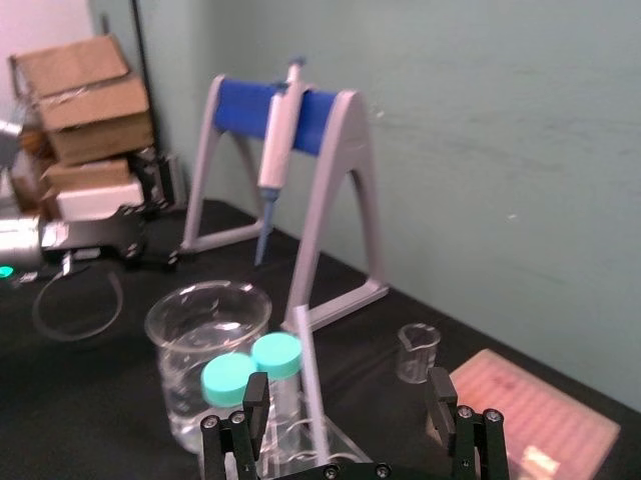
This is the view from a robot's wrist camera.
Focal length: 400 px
Input: What distance separates the surface at (144, 110) from the camera?
Output: ~163.9 centimeters.
Input: camera to the surface at (244, 101) distance pls
Output: ~54.0 centimeters.
Input: Camera distance of the surface at (114, 94)?
Output: ~158.2 centimeters.
Input: Could you estimate how far the surface at (568, 299) is from the camera?
Output: ~65.4 centimeters.
Input: closer one? the surface at (579, 119) / the surface at (287, 185)
Output: The surface at (579, 119).
Input: What's the straight distance from the surface at (350, 379) over to the surface at (579, 119)?
Output: ~50.0 centimeters.
Input: Say how far the surface at (244, 101) is from the surface at (287, 185).
Output: ~61.6 centimeters.
